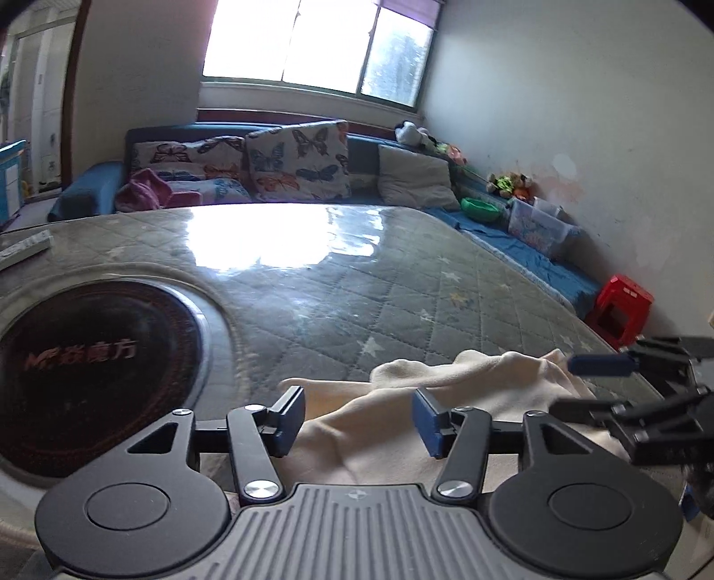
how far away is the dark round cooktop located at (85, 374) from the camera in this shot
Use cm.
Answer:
18.8 cm
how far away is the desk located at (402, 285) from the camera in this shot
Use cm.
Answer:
39.5 cm
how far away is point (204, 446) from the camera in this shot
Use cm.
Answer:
8.7 cm
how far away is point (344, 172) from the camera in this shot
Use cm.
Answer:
187.0 cm
